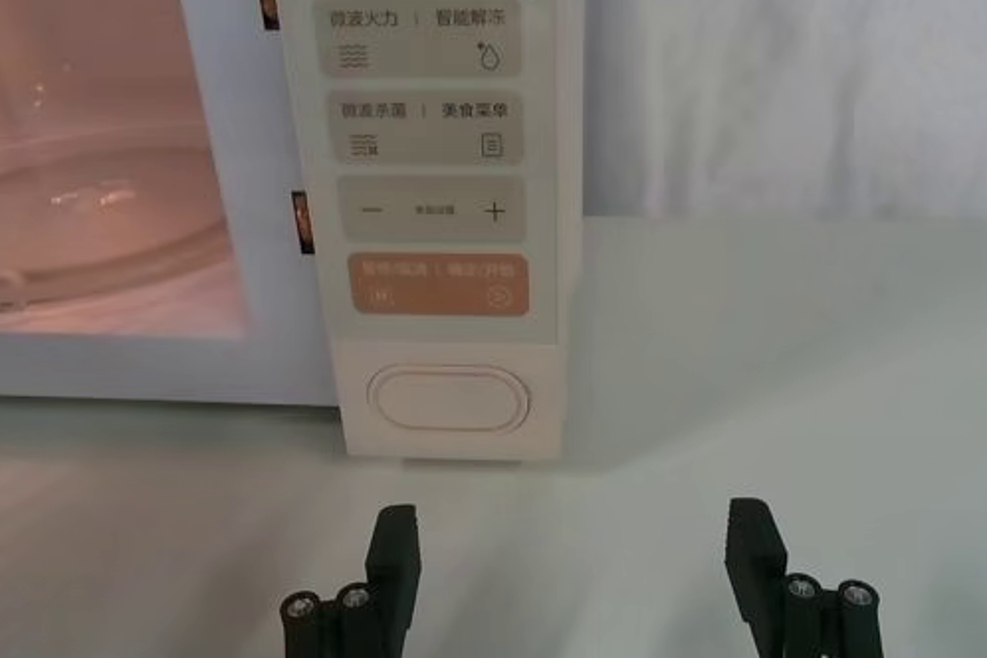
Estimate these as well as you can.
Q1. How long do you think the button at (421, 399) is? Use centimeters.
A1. About 5.6 cm.

